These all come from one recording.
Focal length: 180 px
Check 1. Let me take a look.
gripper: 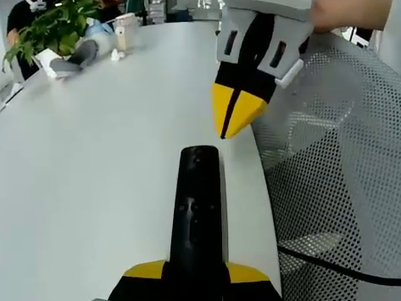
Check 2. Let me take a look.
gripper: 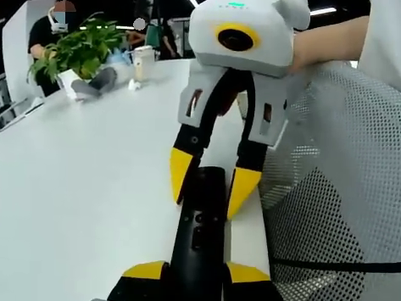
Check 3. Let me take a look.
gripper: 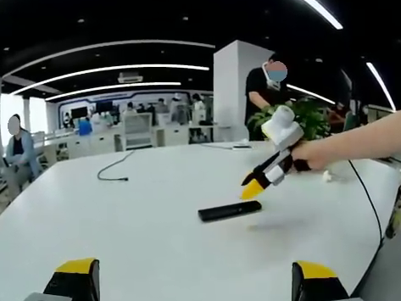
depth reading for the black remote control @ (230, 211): 36.8 cm
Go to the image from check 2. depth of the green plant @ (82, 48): 43.4 cm
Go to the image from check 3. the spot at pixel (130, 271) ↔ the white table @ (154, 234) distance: 9.6 cm
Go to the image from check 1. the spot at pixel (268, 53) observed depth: 11.8 cm
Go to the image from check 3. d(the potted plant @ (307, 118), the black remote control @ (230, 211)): 58.1 cm
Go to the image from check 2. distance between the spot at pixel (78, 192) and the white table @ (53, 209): 4.0 cm
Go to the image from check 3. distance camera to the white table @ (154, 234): 29.8 cm
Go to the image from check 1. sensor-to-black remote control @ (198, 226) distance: 10.8 cm
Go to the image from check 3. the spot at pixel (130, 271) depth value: 20.6 cm
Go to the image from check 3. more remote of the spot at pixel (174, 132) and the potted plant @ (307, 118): the spot at pixel (174, 132)
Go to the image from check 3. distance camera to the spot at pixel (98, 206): 39.1 cm
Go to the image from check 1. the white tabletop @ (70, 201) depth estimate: 14.1 cm
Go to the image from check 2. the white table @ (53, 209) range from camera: 14.5 cm
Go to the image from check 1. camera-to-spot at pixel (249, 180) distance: 16.4 cm
